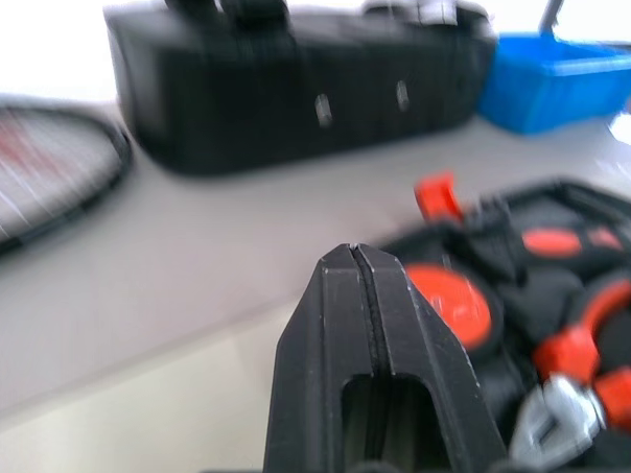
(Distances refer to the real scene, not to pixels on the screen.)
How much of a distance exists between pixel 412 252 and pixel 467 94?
30.1 centimetres

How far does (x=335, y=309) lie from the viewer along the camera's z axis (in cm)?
6.7

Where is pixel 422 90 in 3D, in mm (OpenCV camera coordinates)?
(103, -141, 395)

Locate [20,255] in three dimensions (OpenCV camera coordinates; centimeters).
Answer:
(-16.1, 1.0, 22.3)

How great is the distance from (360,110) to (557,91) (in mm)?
290

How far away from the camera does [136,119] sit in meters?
0.326

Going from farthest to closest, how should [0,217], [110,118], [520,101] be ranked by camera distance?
1. [520,101]
2. [110,118]
3. [0,217]

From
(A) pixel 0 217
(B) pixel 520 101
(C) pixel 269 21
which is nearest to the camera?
(A) pixel 0 217

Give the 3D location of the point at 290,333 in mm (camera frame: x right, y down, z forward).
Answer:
(-4, 16, 68)

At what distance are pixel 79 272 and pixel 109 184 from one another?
0.072 metres

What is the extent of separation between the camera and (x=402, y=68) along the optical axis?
1.199ft

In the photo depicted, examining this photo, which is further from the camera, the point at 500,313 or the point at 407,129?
the point at 407,129

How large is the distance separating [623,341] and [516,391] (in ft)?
0.236

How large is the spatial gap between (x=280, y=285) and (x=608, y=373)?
0.515 feet

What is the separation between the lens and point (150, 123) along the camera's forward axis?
30.4 cm

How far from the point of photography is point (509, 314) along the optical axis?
0.189 m

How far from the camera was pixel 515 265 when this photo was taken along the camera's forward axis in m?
0.213

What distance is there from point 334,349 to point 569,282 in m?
0.196

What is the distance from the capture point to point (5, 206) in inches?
9.83

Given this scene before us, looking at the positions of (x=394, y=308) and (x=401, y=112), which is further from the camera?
(x=401, y=112)

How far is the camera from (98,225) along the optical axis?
25.6 cm

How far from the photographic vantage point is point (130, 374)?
175 mm

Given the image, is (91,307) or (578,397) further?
(91,307)
